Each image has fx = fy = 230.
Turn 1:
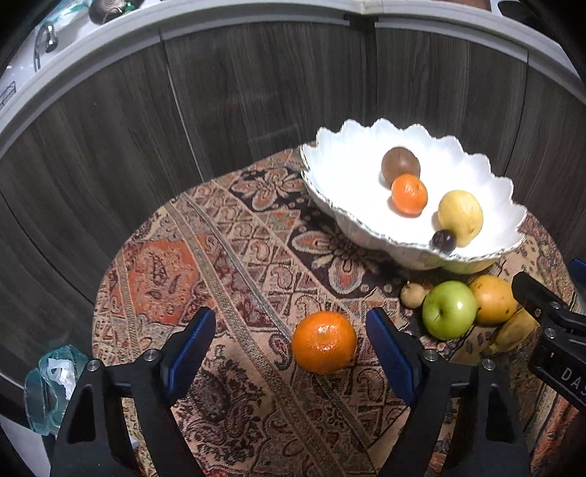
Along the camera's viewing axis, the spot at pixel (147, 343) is 169 mm out.
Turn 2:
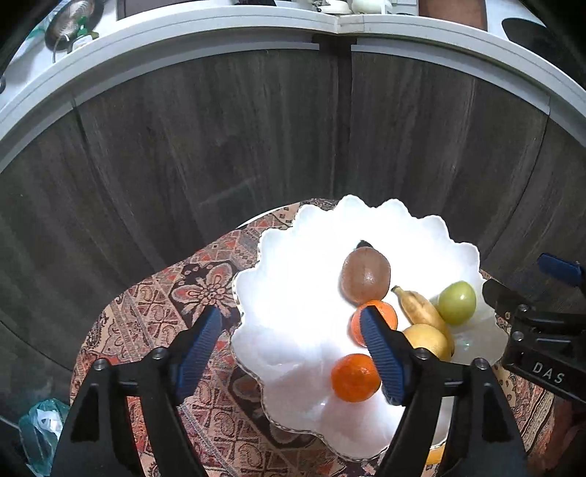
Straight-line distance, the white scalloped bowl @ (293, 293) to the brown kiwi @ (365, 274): 80 mm.
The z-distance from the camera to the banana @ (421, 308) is 205 mm.
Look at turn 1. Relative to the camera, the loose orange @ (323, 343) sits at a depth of 135 mm.
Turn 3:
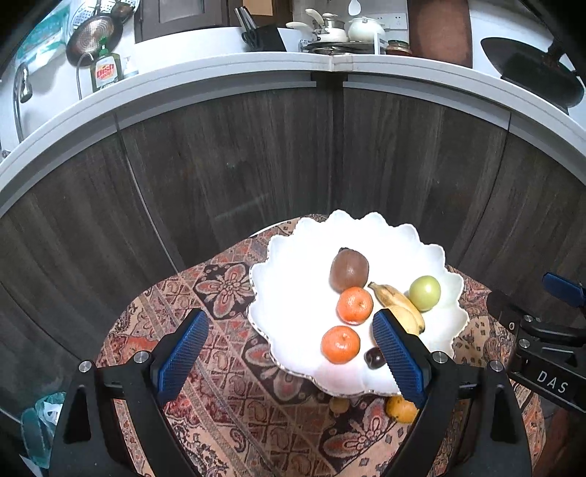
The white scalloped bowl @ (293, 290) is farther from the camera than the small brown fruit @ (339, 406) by 119 mm.
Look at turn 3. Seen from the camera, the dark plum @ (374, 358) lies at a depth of 223 mm.
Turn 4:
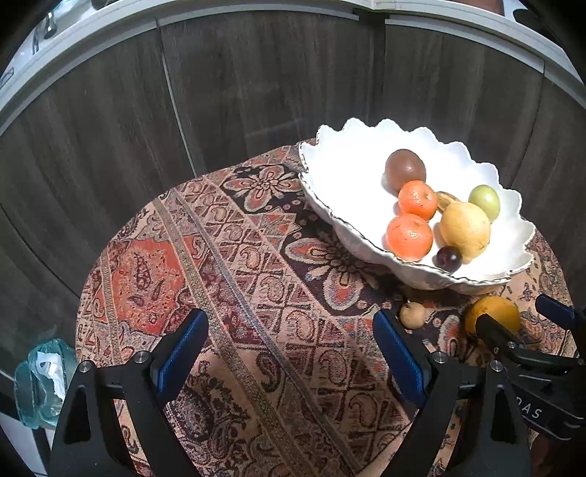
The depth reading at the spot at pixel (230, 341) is 162 mm.
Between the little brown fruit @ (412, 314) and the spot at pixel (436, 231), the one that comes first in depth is the little brown fruit @ (412, 314).
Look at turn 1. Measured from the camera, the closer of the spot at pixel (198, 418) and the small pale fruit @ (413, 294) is the spot at pixel (198, 418).
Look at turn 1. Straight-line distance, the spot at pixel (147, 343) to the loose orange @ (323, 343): 162 mm.
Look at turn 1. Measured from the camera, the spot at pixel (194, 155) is 362 mm away.
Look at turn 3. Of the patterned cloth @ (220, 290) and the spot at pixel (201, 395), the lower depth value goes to the spot at pixel (201, 395).
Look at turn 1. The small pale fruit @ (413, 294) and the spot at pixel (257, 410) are 152 mm apart.
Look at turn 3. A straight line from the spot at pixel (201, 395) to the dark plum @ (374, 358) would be 210 mm long.
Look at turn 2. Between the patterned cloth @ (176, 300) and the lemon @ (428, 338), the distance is 287 mm.
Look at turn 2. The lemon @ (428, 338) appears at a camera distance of 157 mm.
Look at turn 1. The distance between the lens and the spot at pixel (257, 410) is 132 mm.
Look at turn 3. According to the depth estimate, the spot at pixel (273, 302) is 280 mm from the camera.
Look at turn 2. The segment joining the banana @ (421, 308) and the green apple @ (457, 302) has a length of 42 mm.
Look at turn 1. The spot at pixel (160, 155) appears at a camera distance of 323 mm.
